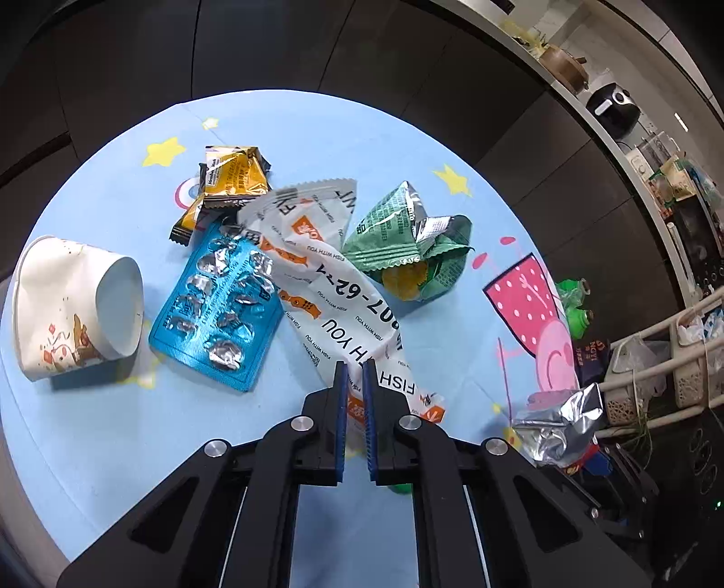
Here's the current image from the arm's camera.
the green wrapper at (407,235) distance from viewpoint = 12.0 centimetres
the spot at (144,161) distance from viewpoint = 15.8 centimetres
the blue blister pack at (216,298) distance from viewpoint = 13.7 centimetres
